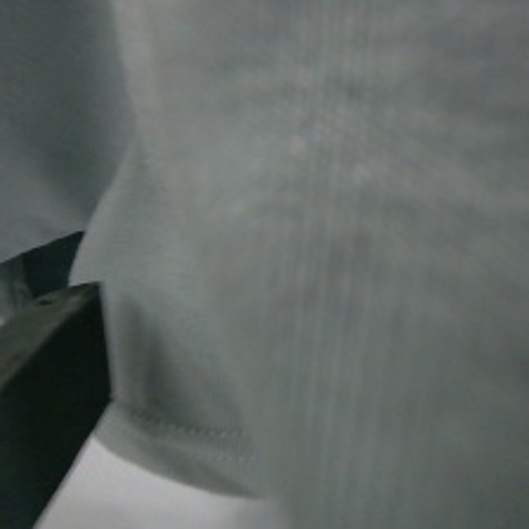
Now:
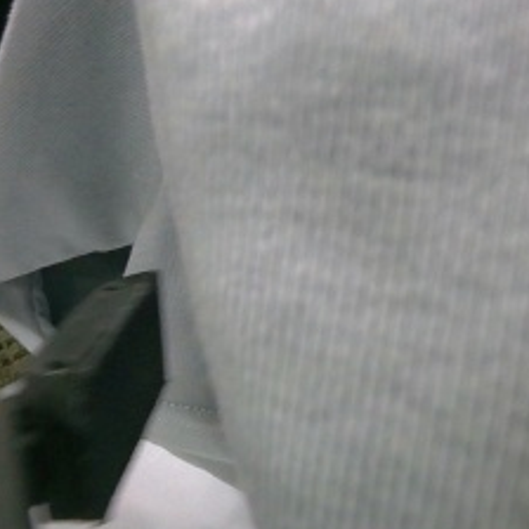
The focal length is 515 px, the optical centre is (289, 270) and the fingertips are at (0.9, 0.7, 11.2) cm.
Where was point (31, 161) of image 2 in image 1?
out of view
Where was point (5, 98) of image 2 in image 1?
out of view
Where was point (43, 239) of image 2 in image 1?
[17, 221]
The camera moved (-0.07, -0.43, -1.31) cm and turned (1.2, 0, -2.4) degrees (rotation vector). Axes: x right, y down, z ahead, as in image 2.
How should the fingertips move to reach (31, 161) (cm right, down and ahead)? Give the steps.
In image 1: out of view, so can't triangulate
Depth ≈ 12.9 cm
Right of the camera = (x − centre x) × depth / focal length = (31 − 289) × 12.9 / 515 = -6.5 cm
Down from the camera = (y − centre y) × depth / focal length = (161 − 270) × 12.9 / 515 = -2.7 cm
From the fingertips = (right, down, depth) − fingertips = (-6.5, -2.7, 12.9) − (0.9, 0.7, 11.2) = (-7.4, -3.4, 1.7) cm
Between the fingers? no
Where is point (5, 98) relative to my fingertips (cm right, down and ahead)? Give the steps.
In image 1: out of view, so can't triangulate
Depth ≈ 10.5 cm
Right of the camera = (x − centre x) × depth / focal length = (5 − 289) × 10.5 / 515 = -5.8 cm
Down from the camera = (y − centre y) × depth / focal length = (98 − 270) × 10.5 / 515 = -3.5 cm
From the fingertips = (right, down, depth) − fingertips = (-5.8, -3.5, 10.5) − (0.9, 0.7, 11.2) = (-6.7, -4.2, -0.7) cm
Between the fingers? no
